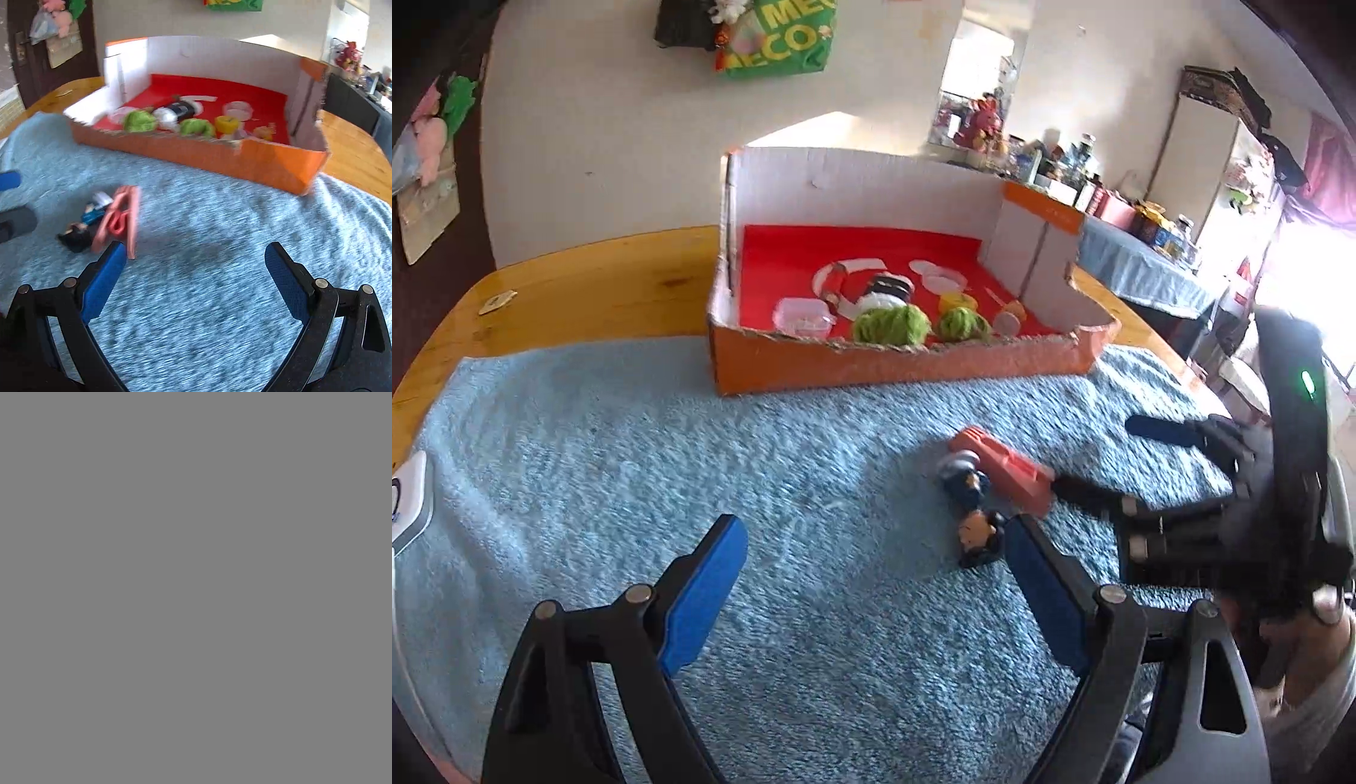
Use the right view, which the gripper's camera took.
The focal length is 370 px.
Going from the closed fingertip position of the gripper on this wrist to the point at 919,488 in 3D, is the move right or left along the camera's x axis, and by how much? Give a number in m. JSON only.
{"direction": "right", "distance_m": 0.021}

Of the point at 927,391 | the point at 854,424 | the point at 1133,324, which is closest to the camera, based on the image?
the point at 854,424

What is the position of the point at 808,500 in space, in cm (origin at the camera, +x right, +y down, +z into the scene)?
(-2.9, 3.5, 15.6)

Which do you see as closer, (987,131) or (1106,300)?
(1106,300)

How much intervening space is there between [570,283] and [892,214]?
0.34 metres

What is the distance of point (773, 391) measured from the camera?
0.646 ft

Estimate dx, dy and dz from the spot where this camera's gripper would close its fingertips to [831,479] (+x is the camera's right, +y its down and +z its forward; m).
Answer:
(-0.020, -0.007, 0.034)

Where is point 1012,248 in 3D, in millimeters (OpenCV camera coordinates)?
(144, -177, 338)

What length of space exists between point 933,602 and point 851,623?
0.03 metres

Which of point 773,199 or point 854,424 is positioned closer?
point 854,424

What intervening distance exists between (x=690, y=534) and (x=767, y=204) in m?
0.29

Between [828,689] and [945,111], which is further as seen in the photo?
[945,111]

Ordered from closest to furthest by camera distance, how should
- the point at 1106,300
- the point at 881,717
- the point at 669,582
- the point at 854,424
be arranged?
the point at 669,582, the point at 881,717, the point at 854,424, the point at 1106,300

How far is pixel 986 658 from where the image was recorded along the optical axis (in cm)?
11.8

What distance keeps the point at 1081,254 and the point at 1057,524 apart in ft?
2.95

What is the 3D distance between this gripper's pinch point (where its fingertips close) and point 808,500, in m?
0.04

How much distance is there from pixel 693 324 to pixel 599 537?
0.535ft

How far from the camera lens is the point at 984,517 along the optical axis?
14.7 centimetres

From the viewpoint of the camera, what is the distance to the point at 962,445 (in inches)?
7.24

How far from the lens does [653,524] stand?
0.13 metres

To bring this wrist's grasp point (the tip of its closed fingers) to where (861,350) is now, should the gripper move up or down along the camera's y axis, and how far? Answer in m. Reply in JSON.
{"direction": "up", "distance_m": 0.066}

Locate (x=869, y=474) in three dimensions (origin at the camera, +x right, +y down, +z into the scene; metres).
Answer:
(-0.003, 0.026, 0.171)

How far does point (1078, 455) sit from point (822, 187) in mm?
308

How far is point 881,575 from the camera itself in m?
0.14

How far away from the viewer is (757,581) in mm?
127

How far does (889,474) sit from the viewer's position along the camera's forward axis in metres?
0.17

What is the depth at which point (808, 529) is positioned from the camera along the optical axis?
0.15m
